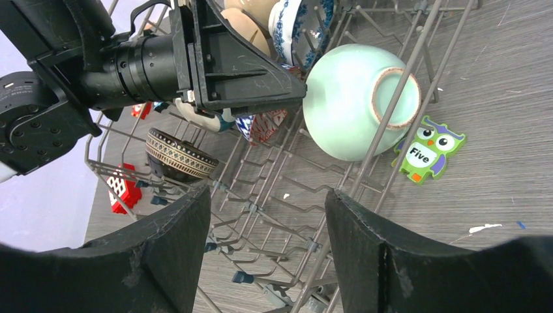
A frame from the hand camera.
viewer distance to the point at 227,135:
51.0cm
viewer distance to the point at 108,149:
75.8cm
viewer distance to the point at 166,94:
25.1cm
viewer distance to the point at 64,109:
22.5cm
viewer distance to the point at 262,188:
43.3cm
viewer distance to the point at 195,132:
56.4cm
